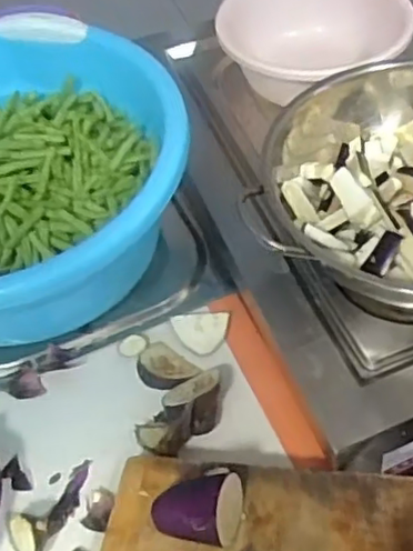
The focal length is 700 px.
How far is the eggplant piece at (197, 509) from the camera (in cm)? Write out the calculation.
Endpoints: (150, 512), (243, 512)
Physical size ≈ 7.1 cm
Apparent size = 243 - 150 = 93 px
Distance from the camera = focal length * physical size / apparent size = 700 * 7.1 / 93 = 53.4 cm
